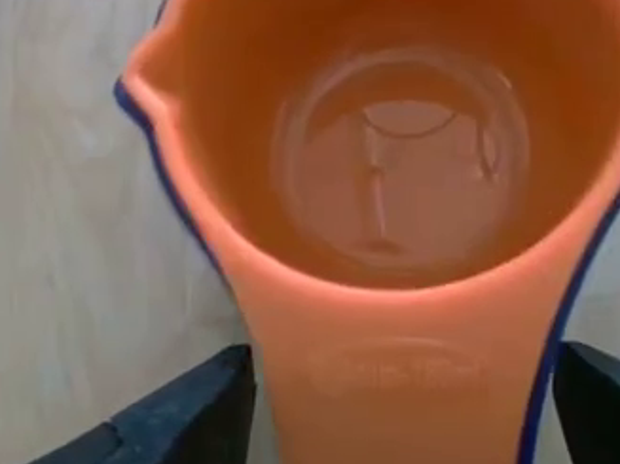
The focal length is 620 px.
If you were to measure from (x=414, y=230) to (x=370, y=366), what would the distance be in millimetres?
53

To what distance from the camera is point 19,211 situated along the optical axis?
0.163 meters

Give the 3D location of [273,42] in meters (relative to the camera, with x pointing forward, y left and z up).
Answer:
(0.120, 0.007, 0.036)

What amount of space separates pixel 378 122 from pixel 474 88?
0.022m

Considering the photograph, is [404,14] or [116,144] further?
[116,144]

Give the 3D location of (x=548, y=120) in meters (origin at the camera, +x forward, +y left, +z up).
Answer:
(0.118, -0.046, 0.022)

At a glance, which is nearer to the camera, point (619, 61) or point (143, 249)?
point (619, 61)

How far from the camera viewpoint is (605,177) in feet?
0.285

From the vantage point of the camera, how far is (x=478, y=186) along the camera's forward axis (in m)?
0.131

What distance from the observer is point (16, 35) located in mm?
176

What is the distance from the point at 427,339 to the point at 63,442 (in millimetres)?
103

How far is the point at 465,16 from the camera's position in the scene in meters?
0.120

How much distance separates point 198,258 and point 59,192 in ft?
0.138

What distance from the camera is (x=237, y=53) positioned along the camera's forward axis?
114 millimetres

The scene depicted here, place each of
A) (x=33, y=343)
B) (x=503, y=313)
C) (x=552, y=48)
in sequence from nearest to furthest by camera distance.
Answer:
(x=503, y=313)
(x=552, y=48)
(x=33, y=343)

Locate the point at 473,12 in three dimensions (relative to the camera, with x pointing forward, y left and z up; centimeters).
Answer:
(11.9, -3.2, 4.2)

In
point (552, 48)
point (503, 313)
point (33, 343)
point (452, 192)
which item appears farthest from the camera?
point (33, 343)

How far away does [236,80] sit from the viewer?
0.381 ft

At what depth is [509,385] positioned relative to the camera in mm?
83

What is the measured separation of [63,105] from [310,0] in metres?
0.083

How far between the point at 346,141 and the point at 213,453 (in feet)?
0.251

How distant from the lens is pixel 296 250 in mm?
128

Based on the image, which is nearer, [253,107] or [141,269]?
[253,107]
